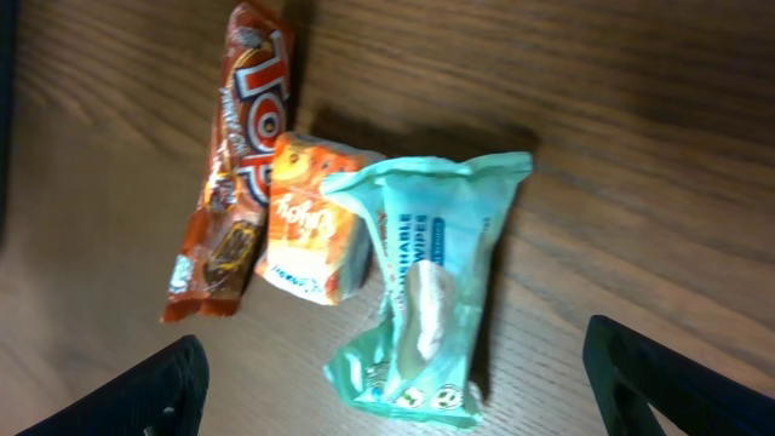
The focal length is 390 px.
Is the green wipes pack further than 1.2 cm from the axis the gripper points along? Write 1 for yes and 0 for no.
1
Sideways direction to move the gripper toward the packet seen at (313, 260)?
left
